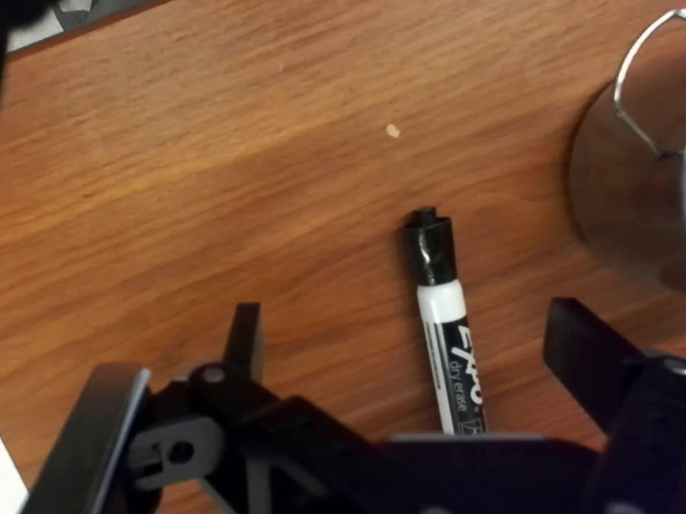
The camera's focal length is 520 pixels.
(1) How far does the camera sit from the grey metal pot near (632, 193)?
Solution: Roughly 16.3 cm
(2) Is it more than 10 cm from the camera to the black marker near (453, 342)? True or false?
Solution: True
(3) What's the camera's distance to the point at (63, 368)?
Solution: Roughly 20.1 cm
(4) ok so the point at (451, 462) and the point at (174, 115), which one is further away from the camera in this shot
Solution: The point at (174, 115)
(5) I need the depth offset of the point at (326, 137) relative to the point at (186, 427), please.
Solution: Roughly 9.4 cm
(6) How much distance separates the camera from the point at (210, 92)?
Solution: Roughly 18.9 cm
